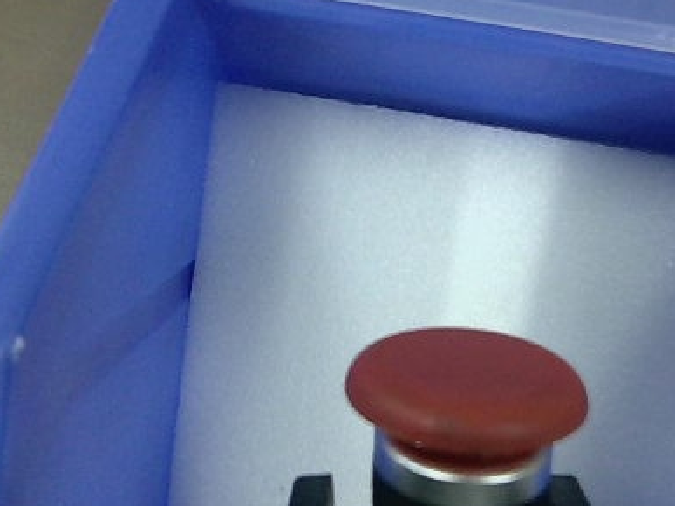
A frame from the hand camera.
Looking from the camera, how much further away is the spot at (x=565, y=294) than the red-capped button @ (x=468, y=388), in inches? 3.7
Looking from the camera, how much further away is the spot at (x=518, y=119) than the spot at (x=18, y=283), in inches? 3.2
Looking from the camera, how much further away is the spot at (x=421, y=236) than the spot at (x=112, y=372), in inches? 2.0
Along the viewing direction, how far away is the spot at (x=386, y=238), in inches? 9.1
